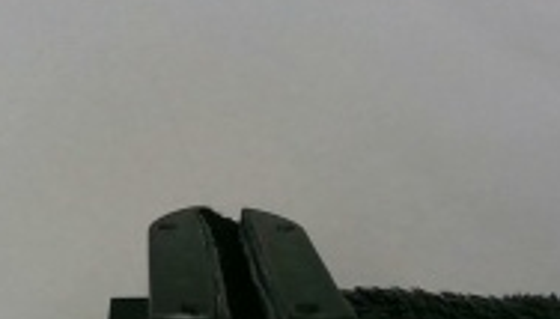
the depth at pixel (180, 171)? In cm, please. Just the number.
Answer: 19.0
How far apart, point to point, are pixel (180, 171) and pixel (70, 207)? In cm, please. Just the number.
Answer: 3.4
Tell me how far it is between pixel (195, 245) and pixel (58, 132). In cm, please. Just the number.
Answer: 12.1
